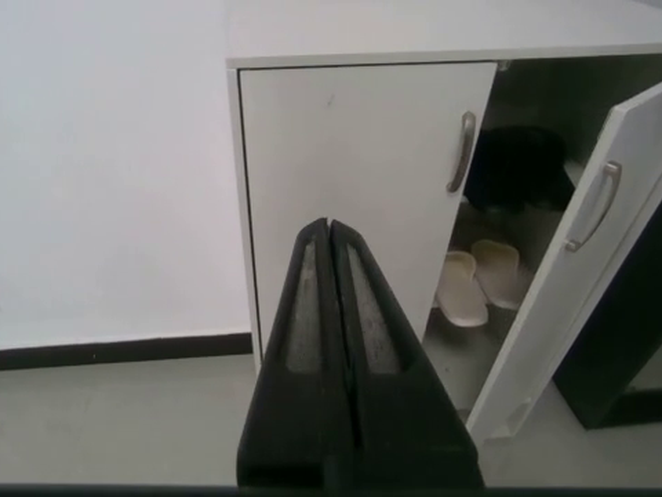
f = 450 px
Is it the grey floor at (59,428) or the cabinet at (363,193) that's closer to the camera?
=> the cabinet
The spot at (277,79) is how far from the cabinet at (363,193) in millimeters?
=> 145 mm
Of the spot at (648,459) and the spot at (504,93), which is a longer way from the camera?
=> the spot at (648,459)
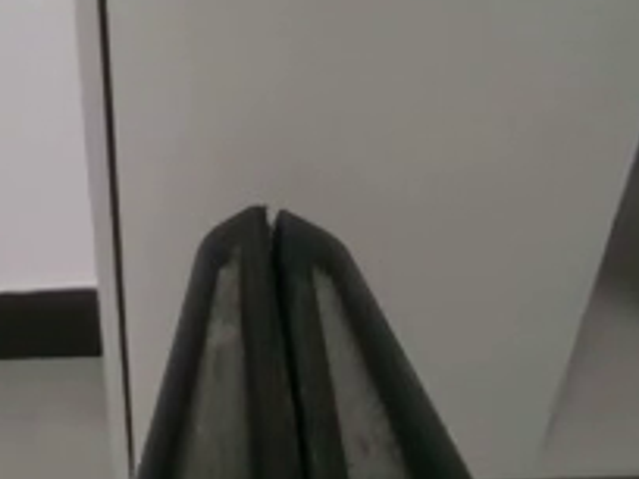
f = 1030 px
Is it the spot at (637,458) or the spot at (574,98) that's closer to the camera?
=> the spot at (574,98)
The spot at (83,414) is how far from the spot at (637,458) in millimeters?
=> 378 mm
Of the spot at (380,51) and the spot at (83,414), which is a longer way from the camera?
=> the spot at (83,414)
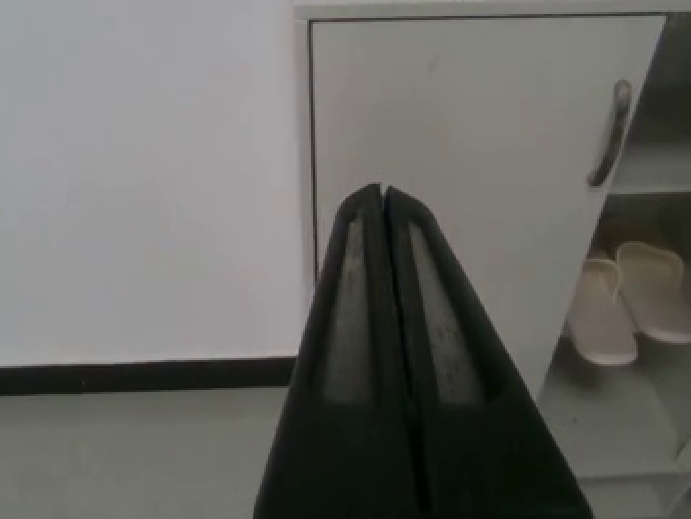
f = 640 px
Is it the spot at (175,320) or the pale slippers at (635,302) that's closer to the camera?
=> the pale slippers at (635,302)
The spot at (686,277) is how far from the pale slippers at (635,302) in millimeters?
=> 92 mm
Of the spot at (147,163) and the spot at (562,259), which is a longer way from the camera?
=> the spot at (147,163)
